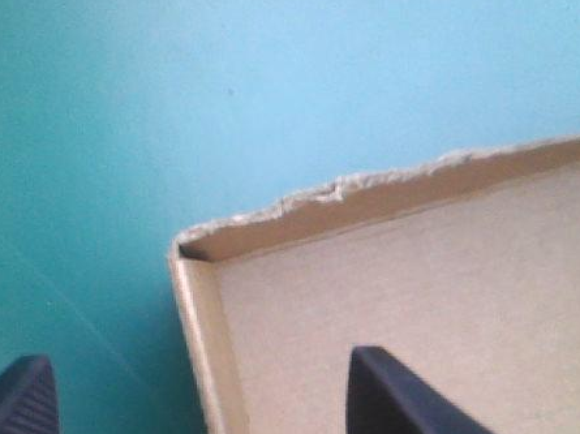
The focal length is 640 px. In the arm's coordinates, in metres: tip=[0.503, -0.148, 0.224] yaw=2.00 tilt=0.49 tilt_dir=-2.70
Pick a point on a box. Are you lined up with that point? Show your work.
Box: pixel (468, 262)
Where the gripper would land: (202, 350)
Offset right in the picture ~ 0.106 m
Offset up in the picture ~ 0.032 m
Picture right, in the arm's axes = (cos(yaw), sin(yaw)) = (cos(2.00), sin(2.00)) = (-0.416, 0.909)
Picture up, in the arm's axes = (-sin(yaw), cos(yaw)) = (-0.909, -0.416)
Move = offset right * picture right + offset up * picture up = 0.106 * (-0.416, 0.909) + 0.032 * (-0.909, -0.416) = (-0.073, 0.083) m
New position = tip + move = (0.503, -0.148) + (-0.073, 0.083) = (0.430, -0.065) m
Distance to move = sqrt((-0.073)**2 + 0.083**2) = 0.111 m
Lined up (within 0.02 m)? 0.111 >= 0.02, so no
